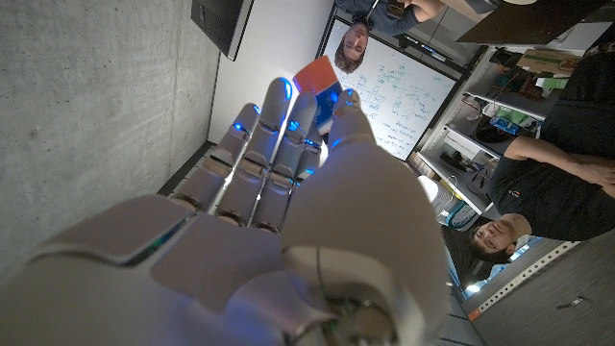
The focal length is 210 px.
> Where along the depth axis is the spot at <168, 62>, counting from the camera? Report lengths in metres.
1.25
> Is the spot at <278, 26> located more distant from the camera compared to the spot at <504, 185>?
yes
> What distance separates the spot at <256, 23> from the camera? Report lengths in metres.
1.91
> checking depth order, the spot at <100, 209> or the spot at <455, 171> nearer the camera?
spot at <100, 209>
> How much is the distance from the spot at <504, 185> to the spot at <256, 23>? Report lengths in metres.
2.22
